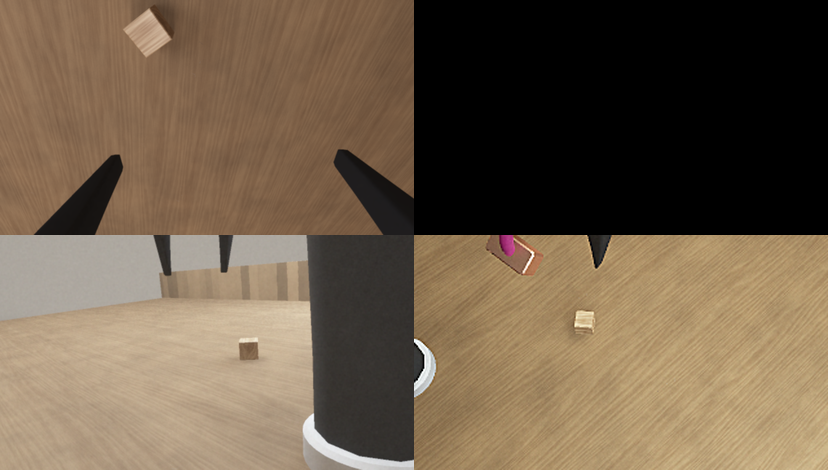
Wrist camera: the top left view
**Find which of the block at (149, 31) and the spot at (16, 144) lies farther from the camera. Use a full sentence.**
Looking at the block at (149, 31) and the spot at (16, 144), the one further back is the spot at (16, 144).

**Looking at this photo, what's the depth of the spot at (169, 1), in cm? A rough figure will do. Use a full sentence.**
The camera sees the spot at (169, 1) at a depth of 17 cm.

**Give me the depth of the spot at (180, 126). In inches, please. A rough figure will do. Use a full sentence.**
The depth of the spot at (180, 126) is 9 in.

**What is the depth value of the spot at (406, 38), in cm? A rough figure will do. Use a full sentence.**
The distance from the camera to the spot at (406, 38) is 20 cm.

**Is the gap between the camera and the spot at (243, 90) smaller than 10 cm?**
nope

